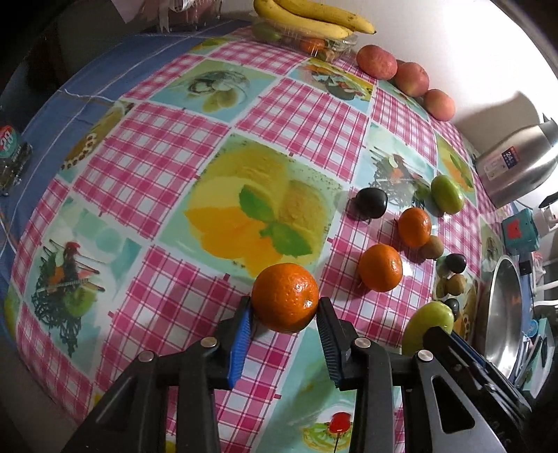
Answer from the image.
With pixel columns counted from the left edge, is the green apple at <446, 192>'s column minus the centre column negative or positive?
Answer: positive
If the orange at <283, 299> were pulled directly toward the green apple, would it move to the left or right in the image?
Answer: right
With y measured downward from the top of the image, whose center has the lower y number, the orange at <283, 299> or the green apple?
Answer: the green apple
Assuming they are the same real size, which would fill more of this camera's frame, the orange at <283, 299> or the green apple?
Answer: the orange
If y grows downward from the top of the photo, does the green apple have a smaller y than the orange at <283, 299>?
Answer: yes
